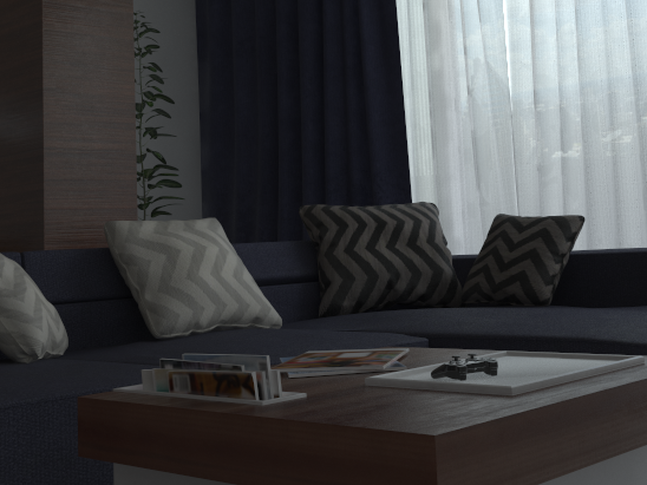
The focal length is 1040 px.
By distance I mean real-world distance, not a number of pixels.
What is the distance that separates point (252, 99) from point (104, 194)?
1579mm

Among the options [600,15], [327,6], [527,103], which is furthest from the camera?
[327,6]

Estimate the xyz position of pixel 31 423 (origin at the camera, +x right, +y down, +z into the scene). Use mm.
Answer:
(-595, 363, 2238)

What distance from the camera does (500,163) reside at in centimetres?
479

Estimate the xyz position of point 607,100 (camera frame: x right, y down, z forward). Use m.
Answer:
(1.22, -0.60, 4.38)

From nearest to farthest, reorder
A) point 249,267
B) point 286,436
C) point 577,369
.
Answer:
point 286,436 → point 577,369 → point 249,267

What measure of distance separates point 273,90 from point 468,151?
1375mm

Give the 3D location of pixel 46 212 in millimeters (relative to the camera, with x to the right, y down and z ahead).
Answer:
(-1136, -127, 4380)

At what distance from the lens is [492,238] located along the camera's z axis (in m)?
3.94

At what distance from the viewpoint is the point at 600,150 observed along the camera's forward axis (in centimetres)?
442

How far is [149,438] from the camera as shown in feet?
5.68

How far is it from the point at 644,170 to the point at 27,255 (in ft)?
8.00

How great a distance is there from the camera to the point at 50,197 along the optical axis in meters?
4.39

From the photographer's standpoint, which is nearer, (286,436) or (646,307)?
(286,436)

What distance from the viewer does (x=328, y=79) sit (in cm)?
542

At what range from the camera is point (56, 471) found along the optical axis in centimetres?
227

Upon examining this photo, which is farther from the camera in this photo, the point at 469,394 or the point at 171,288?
the point at 171,288

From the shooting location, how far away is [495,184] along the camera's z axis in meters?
4.84

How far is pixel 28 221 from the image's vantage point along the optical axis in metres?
4.45

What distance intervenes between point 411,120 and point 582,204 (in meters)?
1.06

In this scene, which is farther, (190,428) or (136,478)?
(136,478)

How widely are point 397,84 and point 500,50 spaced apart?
603mm

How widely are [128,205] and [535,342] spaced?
7.53 ft
